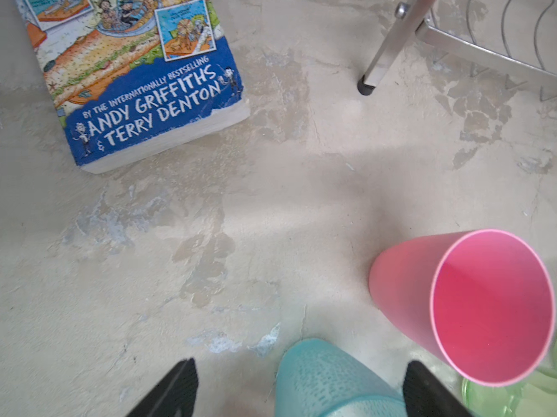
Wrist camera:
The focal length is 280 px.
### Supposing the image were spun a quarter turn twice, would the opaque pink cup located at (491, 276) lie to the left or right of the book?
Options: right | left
left

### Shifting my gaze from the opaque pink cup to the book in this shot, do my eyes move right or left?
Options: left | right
left

